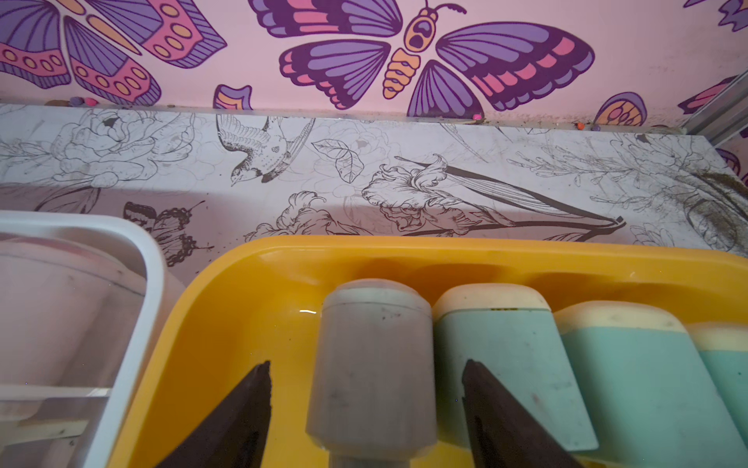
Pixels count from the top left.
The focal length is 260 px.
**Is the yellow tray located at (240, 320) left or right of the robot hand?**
left

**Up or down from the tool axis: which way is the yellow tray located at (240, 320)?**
down

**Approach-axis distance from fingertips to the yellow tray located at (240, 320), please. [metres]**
0.062

